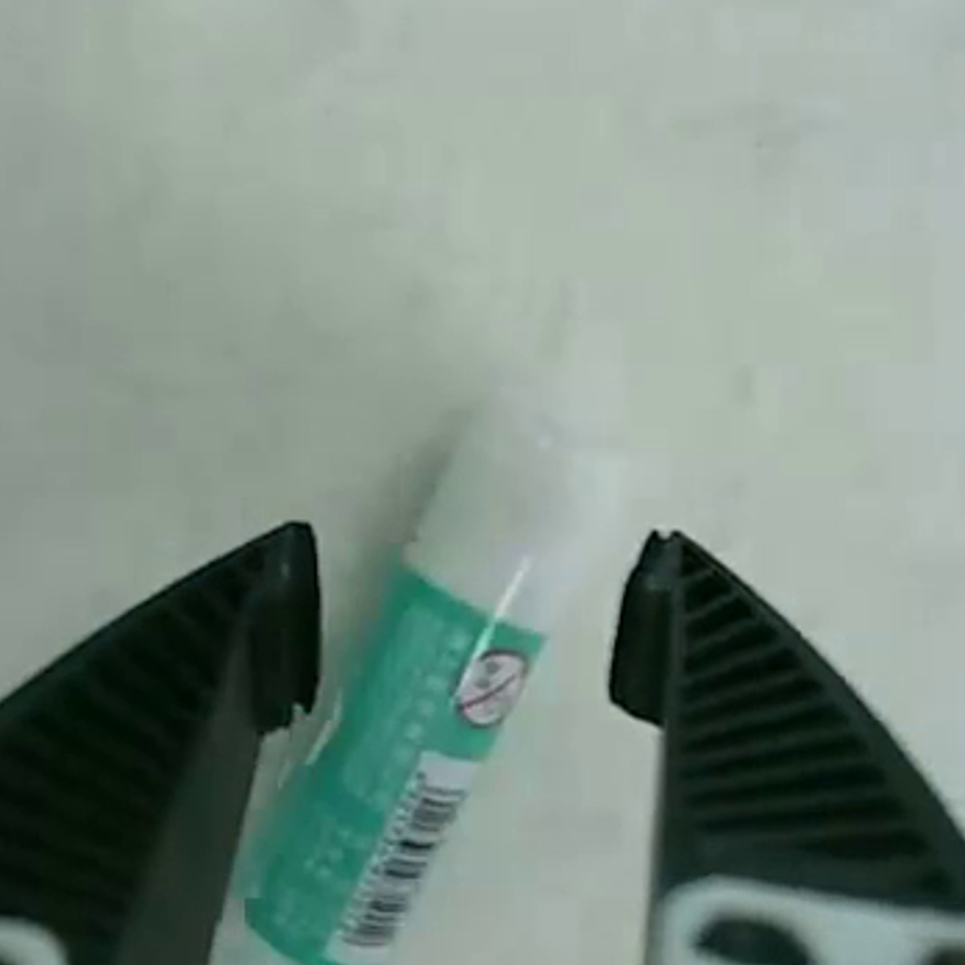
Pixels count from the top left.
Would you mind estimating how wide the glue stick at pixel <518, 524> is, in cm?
2.0

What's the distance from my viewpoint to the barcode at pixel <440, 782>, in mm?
159

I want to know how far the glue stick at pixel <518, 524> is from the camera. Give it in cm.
15.6

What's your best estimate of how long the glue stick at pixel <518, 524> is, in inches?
3.1

